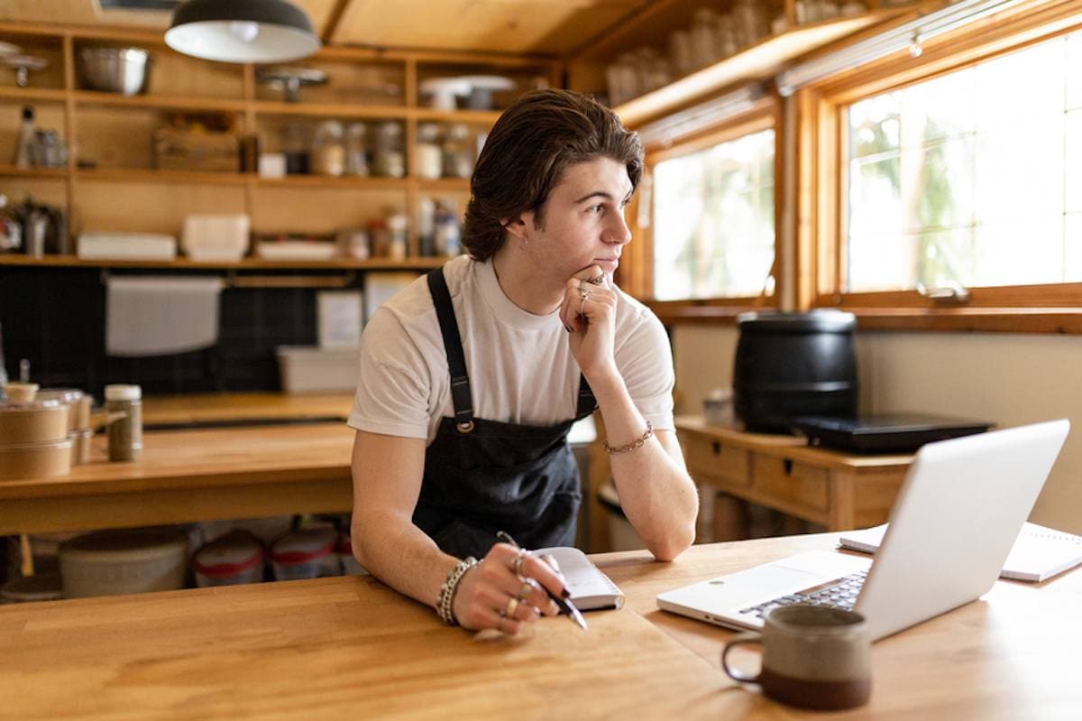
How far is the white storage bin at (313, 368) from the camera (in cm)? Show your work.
Opposite edges: (279, 370), (359, 370)
Actual span ≈ 37.8 cm
Span in the image = 359 - 279 = 80 px
Focal length ≈ 1000 px
Depth = focal length * actual span / span in the image = 1000 * 37.8 / 80 = 472.5 cm
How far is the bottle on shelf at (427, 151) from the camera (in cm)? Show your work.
Opposite edges: (428, 122), (430, 179)
Actual span ≈ 27.7 cm
Span in the image = sqrt((430 - 428)^2 + (179 - 122)^2) = 57 px
Depth = focal length * actual span / span in the image = 1000 * 27.7 / 57 = 486.0 cm
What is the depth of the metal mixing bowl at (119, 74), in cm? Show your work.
Opposite edges: (80, 71), (148, 71)
Actual span ≈ 29.8 cm
Span in the image = 148 - 80 = 68 px
Depth = focal length * actual span / span in the image = 1000 * 29.8 / 68 = 438.2 cm
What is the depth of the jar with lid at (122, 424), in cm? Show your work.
Opposite edges: (122, 384), (122, 462)
Actual span ≈ 19.9 cm
Span in the image = 462 - 384 = 78 px
Depth = focal length * actual span / span in the image = 1000 * 19.9 / 78 = 255.1 cm
